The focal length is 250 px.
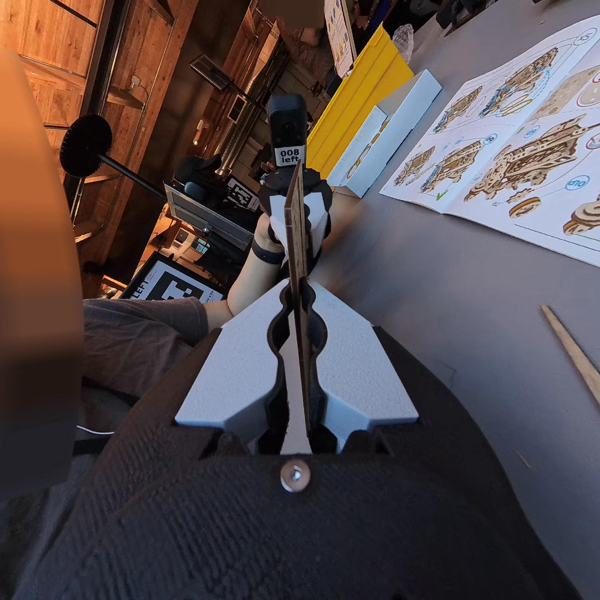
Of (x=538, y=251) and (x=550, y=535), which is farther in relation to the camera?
(x=538, y=251)

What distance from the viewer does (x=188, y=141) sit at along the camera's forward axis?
188.53 inches

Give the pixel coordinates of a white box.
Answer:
[389,130]

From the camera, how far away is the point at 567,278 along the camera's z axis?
108 mm

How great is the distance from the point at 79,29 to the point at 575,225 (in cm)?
485.3

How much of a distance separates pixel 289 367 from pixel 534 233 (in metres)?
0.245

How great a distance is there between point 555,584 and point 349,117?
24.13 inches

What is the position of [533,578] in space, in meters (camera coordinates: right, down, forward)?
(0.038, 0.045, 0.041)

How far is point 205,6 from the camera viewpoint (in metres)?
3.716

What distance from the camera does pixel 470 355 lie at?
0.417ft

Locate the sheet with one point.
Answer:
(296, 233)

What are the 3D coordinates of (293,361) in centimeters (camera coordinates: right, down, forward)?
(-0.8, 7.2, 29.7)

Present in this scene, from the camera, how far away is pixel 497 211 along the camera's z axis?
15.2cm

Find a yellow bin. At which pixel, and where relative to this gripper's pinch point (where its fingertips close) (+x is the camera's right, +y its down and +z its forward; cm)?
[357,107], offset (11.4, -36.0, 33.7)

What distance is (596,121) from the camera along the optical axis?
0.129 meters

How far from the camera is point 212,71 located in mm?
2265

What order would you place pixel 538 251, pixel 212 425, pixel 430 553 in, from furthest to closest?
pixel 538 251 > pixel 212 425 > pixel 430 553

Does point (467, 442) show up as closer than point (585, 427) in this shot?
Yes

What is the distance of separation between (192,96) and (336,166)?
5.393 m

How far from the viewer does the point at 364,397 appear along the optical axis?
7.0 centimetres
